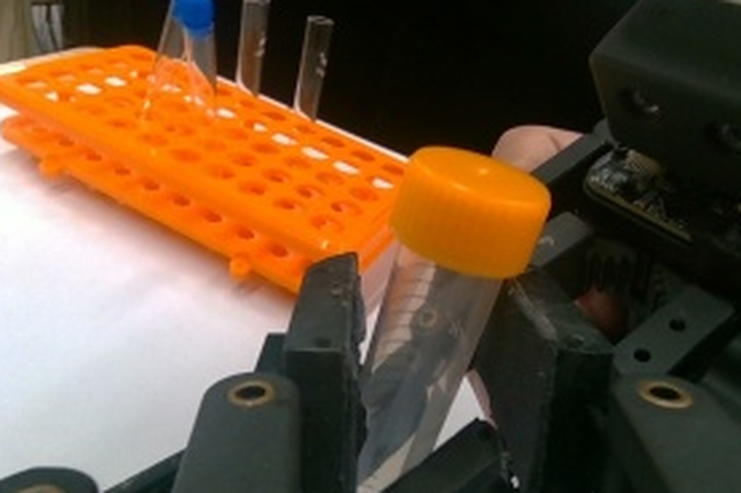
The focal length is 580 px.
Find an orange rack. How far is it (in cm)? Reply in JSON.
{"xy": [263, 183], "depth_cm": 31.1}
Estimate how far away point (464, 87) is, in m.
0.984
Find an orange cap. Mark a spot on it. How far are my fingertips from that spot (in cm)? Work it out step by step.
Where the fingertips would meet: pixel (412, 304), depth ≈ 11.2 cm
Orange cap: pixel (472, 204), depth ≈ 7.3 cm
Ahead = object depth - fingertip depth = 7.3 - 11.2 = -3.9 cm
Right of the fingertips ≈ 0.4 cm
Down from the fingertips ≈ -1.3 cm
Straight-line distance = √(ahead² + right² + down²) = √((-3.9)² + 0.4² + (-1.3)²) = 4.1 cm
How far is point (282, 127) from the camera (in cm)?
37.3
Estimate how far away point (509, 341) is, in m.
0.087
